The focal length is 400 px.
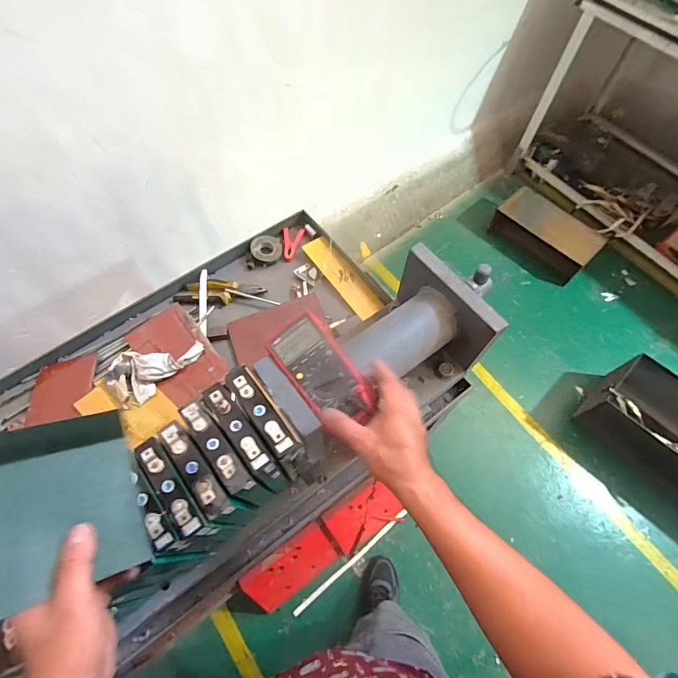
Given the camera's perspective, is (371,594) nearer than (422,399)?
No

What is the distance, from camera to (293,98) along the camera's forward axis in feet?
4.501

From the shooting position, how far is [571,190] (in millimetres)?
2001

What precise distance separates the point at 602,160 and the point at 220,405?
2.262 meters

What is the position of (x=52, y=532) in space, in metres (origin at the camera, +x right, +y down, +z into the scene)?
(-0.246, 0.166, 0.329)

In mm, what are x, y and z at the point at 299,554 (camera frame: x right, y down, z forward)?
(-126, 674, 1222)

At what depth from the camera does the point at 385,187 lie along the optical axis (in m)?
1.867

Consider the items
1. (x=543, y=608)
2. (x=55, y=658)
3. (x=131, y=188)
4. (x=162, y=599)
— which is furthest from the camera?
(x=131, y=188)

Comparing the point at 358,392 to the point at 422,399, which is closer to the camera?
the point at 358,392

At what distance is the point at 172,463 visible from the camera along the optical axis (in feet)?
1.604

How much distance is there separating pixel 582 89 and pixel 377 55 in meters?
1.359

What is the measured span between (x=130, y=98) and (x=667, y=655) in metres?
2.302

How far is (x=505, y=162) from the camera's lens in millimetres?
2146

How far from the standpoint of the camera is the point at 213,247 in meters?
1.484

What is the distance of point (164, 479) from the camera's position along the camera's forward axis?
48.3cm

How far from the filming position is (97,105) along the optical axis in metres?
0.988

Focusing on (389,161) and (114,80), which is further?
(389,161)

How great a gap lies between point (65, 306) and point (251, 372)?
1.160 metres

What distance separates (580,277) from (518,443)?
2.697 feet

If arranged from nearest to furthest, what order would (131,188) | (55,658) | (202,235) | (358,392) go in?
1. (55,658)
2. (358,392)
3. (131,188)
4. (202,235)

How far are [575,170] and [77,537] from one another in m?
2.241

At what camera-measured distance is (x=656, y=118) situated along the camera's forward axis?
207.5cm

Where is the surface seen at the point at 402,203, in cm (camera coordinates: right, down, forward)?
(28.6, -62.4, 189.0)
